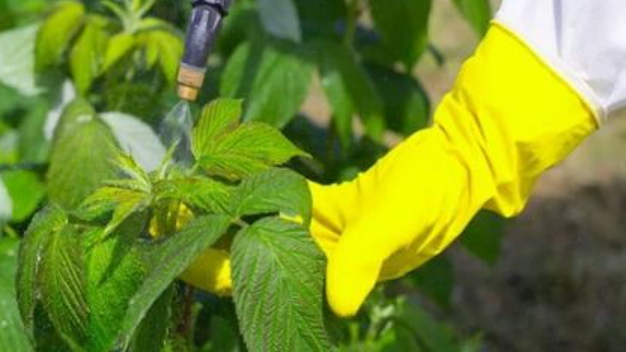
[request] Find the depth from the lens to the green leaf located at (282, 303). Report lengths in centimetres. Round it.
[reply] 107 centimetres.
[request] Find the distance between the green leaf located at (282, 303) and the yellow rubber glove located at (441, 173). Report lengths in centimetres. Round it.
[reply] 13 centimetres.
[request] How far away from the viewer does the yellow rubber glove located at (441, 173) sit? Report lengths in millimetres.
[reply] 1134 millimetres.
